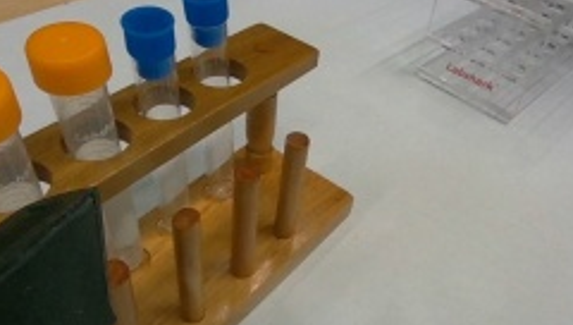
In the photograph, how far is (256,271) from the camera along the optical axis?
22.7 cm

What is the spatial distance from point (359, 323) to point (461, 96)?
0.675ft

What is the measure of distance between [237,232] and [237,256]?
15mm

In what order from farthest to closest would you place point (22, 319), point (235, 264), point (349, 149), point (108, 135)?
point (349, 149)
point (235, 264)
point (108, 135)
point (22, 319)

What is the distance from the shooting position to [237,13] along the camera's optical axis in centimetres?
43.9

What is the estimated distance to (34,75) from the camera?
0.469 feet

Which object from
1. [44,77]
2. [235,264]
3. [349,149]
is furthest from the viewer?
[349,149]

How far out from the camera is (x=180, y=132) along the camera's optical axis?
183 mm

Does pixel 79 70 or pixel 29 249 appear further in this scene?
pixel 79 70

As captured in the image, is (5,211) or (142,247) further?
(142,247)

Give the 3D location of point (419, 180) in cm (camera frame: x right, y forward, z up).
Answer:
(7.8, 30.3, -1.1)

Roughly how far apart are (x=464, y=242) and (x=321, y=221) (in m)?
0.080

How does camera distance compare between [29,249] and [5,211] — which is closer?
[29,249]

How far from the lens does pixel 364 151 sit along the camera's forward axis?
31.9cm

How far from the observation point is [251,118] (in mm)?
249

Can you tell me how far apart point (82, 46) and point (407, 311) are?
0.175m

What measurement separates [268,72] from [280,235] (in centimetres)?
7.5

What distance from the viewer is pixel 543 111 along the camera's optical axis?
370mm

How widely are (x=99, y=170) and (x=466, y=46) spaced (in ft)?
0.963

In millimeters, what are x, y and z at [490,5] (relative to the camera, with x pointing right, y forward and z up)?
(129, 328, 98)

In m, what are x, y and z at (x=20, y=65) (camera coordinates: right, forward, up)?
(-0.177, 0.354, 0.064)

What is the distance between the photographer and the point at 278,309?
23.0cm

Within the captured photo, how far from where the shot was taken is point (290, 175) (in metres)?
0.214
